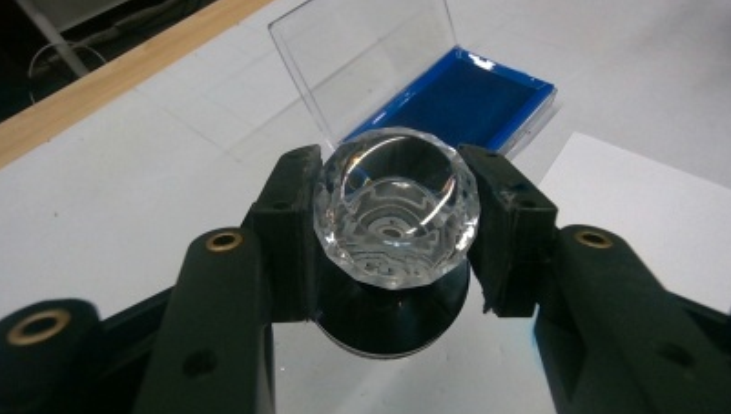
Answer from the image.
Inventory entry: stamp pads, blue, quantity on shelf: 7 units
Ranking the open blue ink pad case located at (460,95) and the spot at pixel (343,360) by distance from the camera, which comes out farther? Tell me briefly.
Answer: That's the open blue ink pad case located at (460,95).
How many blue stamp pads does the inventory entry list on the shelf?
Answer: The entry lists 7 units.
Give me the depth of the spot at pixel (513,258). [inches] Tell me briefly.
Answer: The depth is 3.3 in.
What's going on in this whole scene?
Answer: A black gripper has a clear, faceted object with a dark round base between its two fingers, over a white tabletop. Behind it sits an open case with a transparent lid and a blue pad inside, and a white sheet that looks like paper lies to the right. A light wooden edge and a darker area with a cable can be seen at the upper left.
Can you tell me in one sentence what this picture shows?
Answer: A black two-fingered gripper is holding a clear faceted knob-like object with a dark round base above a white surface, with an open clear-lidded case containing a blue pad behind it.
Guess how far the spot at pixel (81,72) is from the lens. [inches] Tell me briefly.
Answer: I'd estimate 55.7 in.
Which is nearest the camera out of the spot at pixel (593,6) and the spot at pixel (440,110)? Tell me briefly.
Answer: Going with the spot at pixel (440,110).
